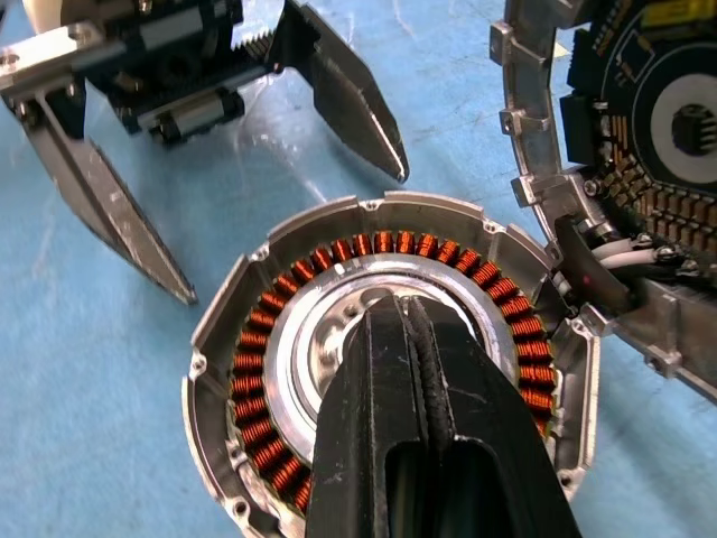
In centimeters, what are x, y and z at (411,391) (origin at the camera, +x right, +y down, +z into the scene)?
(0.8, 1.7, 6.4)

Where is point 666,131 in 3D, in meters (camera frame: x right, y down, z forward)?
(0.050, -0.022, 0.070)

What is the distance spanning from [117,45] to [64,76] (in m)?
0.018

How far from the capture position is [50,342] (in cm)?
14.9

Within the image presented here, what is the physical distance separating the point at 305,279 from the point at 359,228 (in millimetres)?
22

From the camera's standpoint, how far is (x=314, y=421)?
0.100 meters

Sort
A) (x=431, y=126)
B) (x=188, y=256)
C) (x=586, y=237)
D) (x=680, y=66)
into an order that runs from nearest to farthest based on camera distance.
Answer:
(x=680, y=66)
(x=586, y=237)
(x=188, y=256)
(x=431, y=126)

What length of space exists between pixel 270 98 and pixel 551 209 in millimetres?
155

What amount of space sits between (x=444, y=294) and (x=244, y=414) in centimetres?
5.6

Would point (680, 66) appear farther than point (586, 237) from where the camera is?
No

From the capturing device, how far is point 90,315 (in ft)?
0.503

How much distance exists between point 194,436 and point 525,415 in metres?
0.069

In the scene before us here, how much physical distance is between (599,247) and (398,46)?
179mm

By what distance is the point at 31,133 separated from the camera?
0.410ft

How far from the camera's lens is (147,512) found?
116 millimetres

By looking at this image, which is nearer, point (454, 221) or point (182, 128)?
point (454, 221)

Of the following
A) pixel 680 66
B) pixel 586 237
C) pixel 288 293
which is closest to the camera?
pixel 680 66

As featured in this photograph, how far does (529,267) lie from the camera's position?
11.3 centimetres

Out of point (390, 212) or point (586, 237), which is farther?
point (390, 212)

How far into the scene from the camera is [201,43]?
0.154 meters

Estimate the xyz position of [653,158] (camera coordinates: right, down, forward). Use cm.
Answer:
(5.1, -1.9, 7.4)

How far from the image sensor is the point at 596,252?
0.089m

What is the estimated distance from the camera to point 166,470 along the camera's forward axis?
4.80 inches
